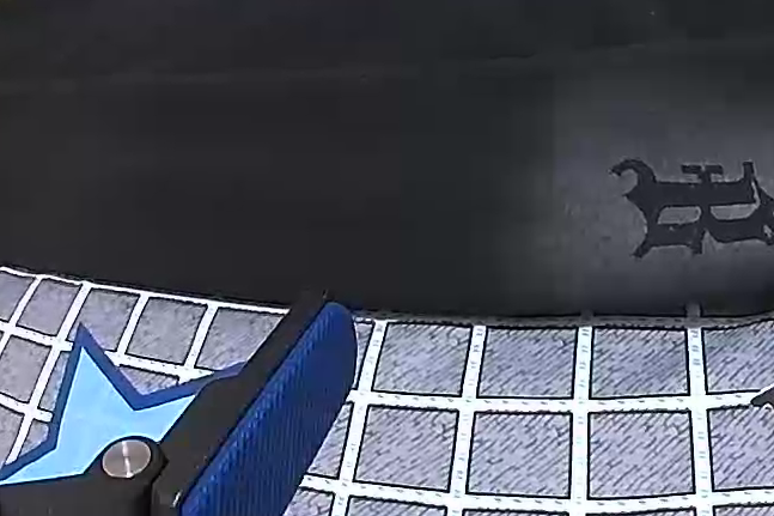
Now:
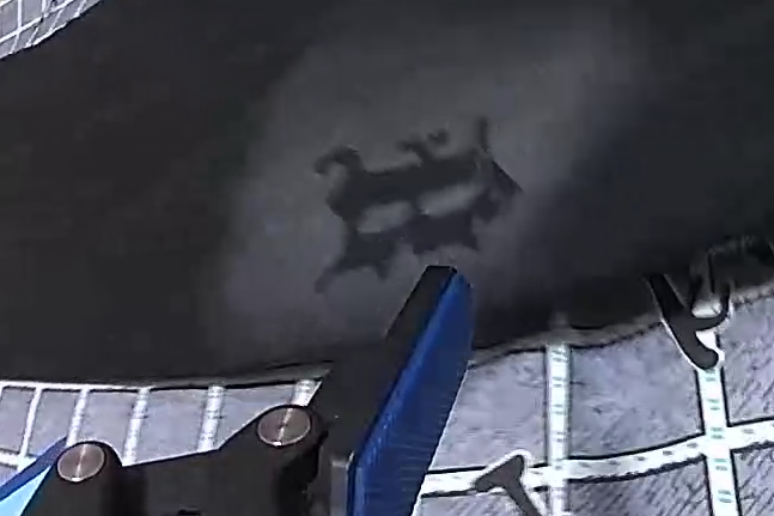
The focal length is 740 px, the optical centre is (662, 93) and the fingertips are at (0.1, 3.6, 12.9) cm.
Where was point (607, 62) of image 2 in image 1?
out of view
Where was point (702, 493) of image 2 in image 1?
out of view
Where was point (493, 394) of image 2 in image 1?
[757, 345]
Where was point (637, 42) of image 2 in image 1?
out of view
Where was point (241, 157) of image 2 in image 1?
[534, 148]
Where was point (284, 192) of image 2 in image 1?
[582, 182]
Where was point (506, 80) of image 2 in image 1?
[757, 138]
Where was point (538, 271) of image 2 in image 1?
out of view
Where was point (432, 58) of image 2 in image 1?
[691, 109]
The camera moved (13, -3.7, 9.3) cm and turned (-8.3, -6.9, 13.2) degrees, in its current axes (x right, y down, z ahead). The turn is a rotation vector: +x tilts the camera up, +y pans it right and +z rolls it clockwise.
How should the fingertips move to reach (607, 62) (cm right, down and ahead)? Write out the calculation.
Match in image 1: out of view, so can't triangulate
Depth ≈ 21.9 cm
Right of the camera = (x - centre x) * depth / focal length = (607 - 662) * 21.9 / 740 = -1.6 cm
Down from the camera = (y - centre y) * depth / focal length = (62 - 93) * 21.9 / 740 = -0.9 cm
Offset = (right, down, depth) - fingertips = (-1.6, -0.9, 21.9) - (0.1, 3.6, 12.9) = (-1.7, -4.5, 9.0) cm
Between the fingers? no
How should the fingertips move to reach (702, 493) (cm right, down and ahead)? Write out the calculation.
Match in image 1: out of view, so can't triangulate
Depth ≈ 15.0 cm
Right of the camera ≈ 0.9 cm
Down from the camera ≈ 9.0 cm
Offset = (right, down, depth) - fingertips = (0.9, 9.0, 15.0) - (0.1, 3.6, 12.9) = (0.8, 5.4, 2.1) cm
Between the fingers? no
